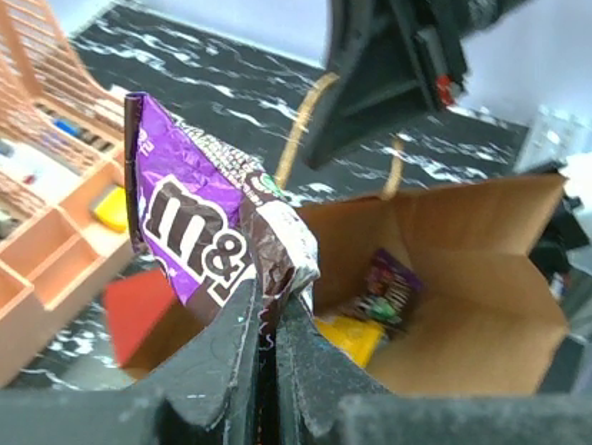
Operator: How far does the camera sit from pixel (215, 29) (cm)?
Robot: 91.1 cm
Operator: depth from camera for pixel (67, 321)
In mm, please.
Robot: 585 mm
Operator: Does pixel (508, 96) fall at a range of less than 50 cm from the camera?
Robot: no
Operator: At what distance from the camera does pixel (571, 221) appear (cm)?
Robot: 49.2 cm
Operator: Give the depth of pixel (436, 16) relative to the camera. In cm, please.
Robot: 29.5 cm
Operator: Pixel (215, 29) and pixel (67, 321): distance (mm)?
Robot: 543 mm
